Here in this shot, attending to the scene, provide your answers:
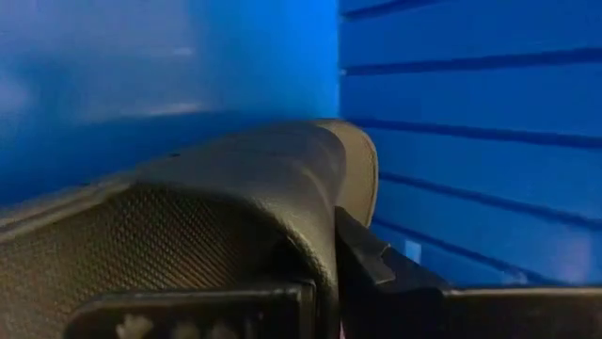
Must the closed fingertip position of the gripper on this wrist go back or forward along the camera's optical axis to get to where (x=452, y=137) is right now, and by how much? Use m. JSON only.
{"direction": "forward", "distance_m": 0.049}

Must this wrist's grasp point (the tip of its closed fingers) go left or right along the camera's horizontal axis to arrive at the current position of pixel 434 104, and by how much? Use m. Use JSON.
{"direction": "right", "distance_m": 0.060}

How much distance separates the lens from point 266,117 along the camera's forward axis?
0.555ft

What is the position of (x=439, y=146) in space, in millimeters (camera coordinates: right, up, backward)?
(76, 12, -165)

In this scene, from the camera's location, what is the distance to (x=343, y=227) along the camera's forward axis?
87mm

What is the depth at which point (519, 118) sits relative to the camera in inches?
5.28

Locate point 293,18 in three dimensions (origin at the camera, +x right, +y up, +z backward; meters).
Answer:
(-0.004, 0.084, -0.171)

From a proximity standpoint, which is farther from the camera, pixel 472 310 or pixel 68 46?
pixel 68 46

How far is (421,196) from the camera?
180 mm

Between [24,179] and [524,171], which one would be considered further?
[524,171]

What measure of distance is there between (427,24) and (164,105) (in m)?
0.132

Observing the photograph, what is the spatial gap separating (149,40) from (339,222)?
10.7 centimetres

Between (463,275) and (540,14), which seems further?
(463,275)

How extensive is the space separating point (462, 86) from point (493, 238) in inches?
3.12

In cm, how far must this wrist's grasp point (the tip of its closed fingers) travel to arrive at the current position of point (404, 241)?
10.9

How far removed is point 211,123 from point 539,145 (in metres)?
0.149

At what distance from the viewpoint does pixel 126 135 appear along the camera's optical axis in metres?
0.127

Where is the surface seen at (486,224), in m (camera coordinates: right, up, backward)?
(0.097, -0.029, -0.157)

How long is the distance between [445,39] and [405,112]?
4.2cm

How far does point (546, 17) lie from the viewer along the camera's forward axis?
117 mm

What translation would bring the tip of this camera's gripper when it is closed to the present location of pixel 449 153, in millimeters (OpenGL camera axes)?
(69, 27, -53)

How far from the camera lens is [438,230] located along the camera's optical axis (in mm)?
178

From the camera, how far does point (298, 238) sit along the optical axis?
0.207 ft

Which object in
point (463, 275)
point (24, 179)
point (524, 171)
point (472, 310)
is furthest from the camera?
point (463, 275)

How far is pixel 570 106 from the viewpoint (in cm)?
12.0

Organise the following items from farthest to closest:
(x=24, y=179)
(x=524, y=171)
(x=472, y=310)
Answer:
(x=524, y=171) > (x=24, y=179) > (x=472, y=310)
